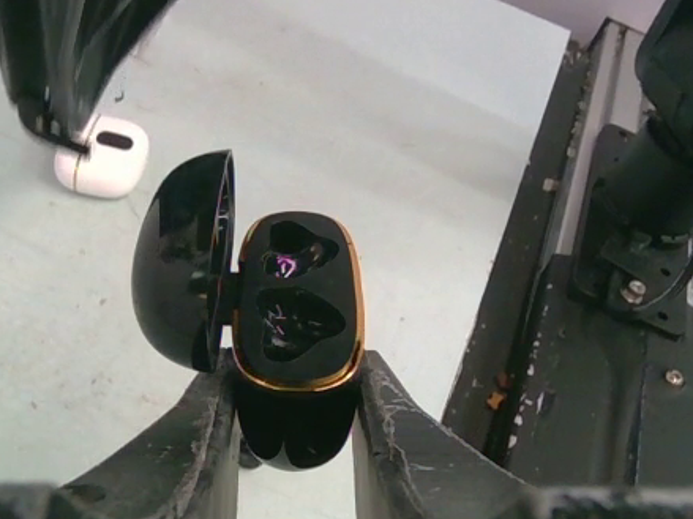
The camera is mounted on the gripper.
<question>Could you tell me how far apart pixel [27, 311] and pixel [294, 433] really are?
1. 5 in 2. 9 in 3. 16 in</question>
<answer>2</answer>
<question>Would you say pixel [606, 311] is behind pixel [267, 57], depth-wise, from the camera's view?
1. Yes 2. No</question>
<answer>2</answer>
<question>Range to pixel [226, 54]?
1. 19 in 2. 36 in</question>
<answer>1</answer>
<question>Pixel [387, 466] to pixel [267, 57], how far?
1. 33 in 2. 18 in</question>
<answer>2</answer>
